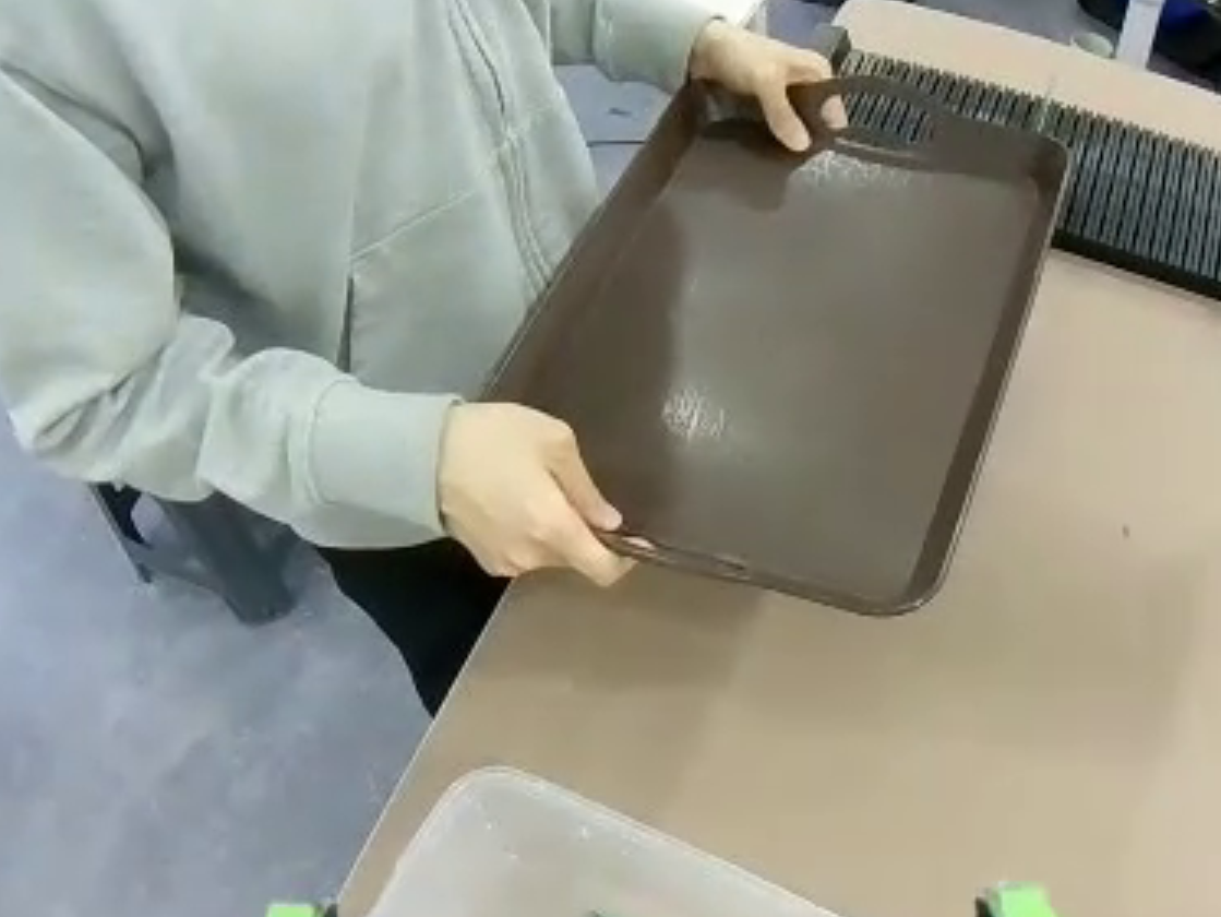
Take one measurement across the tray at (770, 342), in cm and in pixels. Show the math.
Real span ~ 28.3 cm
Edge pixels: (568, 255), (998, 393)
Span in the image = sqrt((998 - 568)**2 + (393 - 255)**2) = 452 px
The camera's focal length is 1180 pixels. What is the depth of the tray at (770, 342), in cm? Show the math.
Distance from the camera = focal length * real span / span in the image = 1180 * 28.3 / 452 = 73.9 cm
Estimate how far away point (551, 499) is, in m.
0.59
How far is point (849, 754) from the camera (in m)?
0.78
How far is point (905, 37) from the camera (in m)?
1.12
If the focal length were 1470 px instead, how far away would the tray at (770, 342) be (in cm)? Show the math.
Distance from the camera = focal length * real span / span in the image = 1470 * 28.3 / 452 = 92.0 cm
